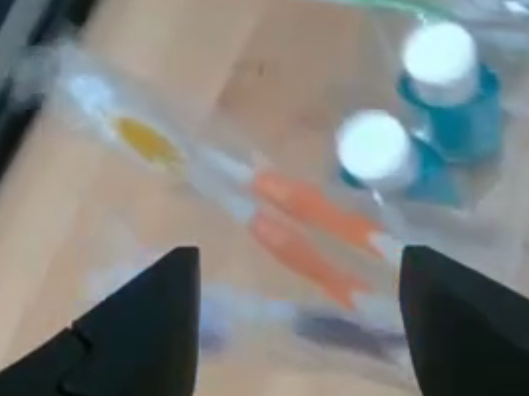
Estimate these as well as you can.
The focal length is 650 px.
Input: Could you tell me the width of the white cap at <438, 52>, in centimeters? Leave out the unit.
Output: 2.3
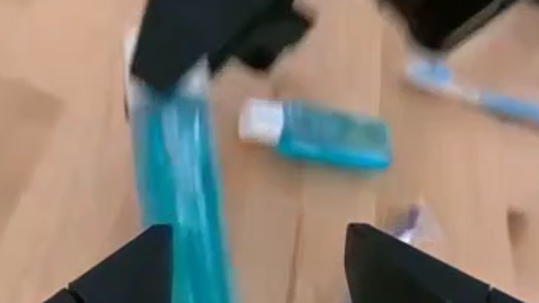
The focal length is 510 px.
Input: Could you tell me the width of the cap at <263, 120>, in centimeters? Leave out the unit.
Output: 2.4
